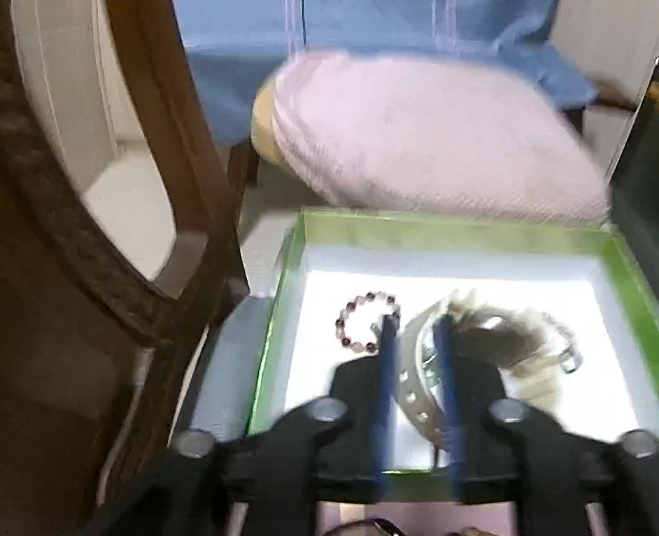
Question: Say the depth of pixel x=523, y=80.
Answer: approximately 57.1 cm

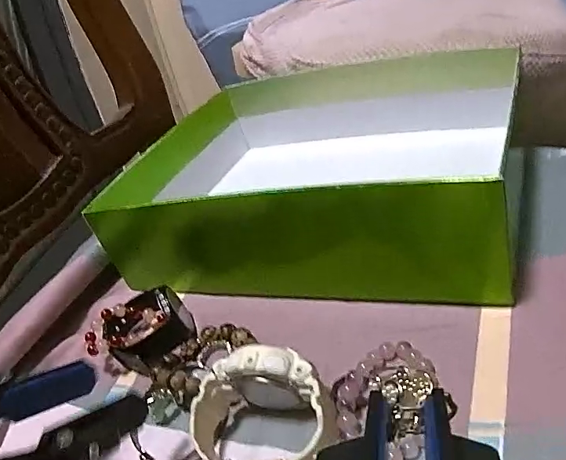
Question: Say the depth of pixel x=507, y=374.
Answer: approximately 18.5 cm

